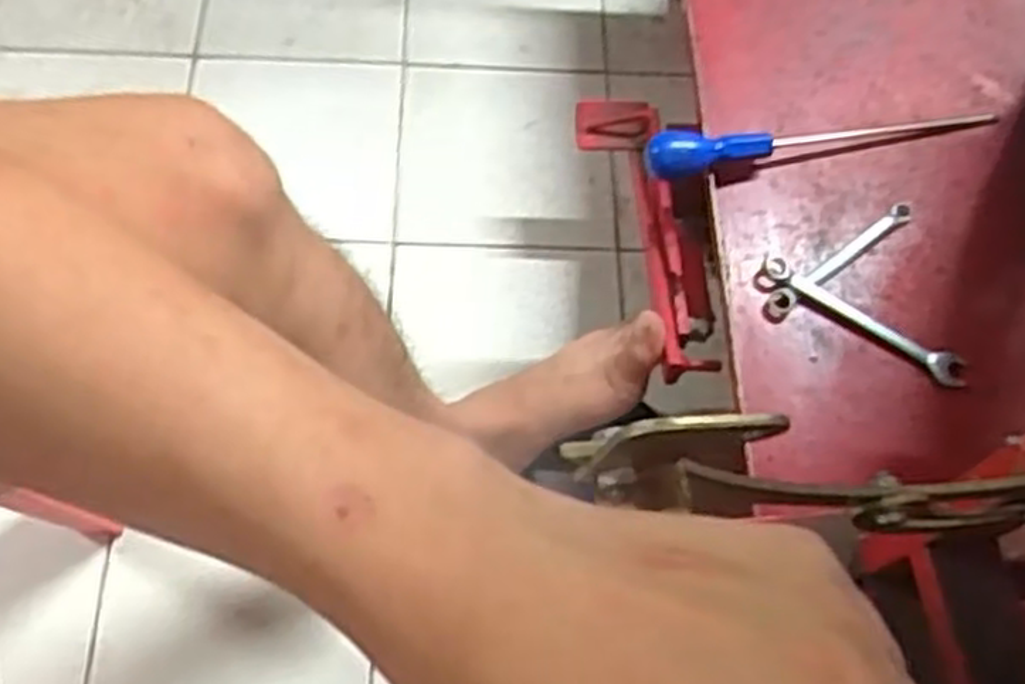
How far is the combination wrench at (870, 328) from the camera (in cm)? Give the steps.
Edges: (757, 273), (961, 386)
Actual span across the line of sight ≈ 15.7 cm
Span in pixels = √((961 - 757)² + (386 - 273)²) = 233 px
Focal length ≈ 1020 px
Distance from the camera = focal length · actual span / span in pixels = 1020 · 15.7 / 233 = 68.7 cm
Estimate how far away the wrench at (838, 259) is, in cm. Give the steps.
Edges: (766, 311), (907, 204)
Actual span across the line of sight ≈ 12.2 cm
Span in pixels = √((907 - 766)² + (311 - 204)²) = 177 px
Distance from the camera = focal length · actual span / span in pixels = 1020 · 12.2 / 177 = 70.3 cm
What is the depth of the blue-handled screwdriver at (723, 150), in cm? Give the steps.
Edges: (646, 139), (992, 123)
Actual span across the line of sight ≈ 24.9 cm
Span in pixels = √((992 - 646)² + (139 - 123)²) = 346 px
Distance from the camera = focal length · actual span / span in pixels = 1020 · 24.9 / 346 = 73.4 cm
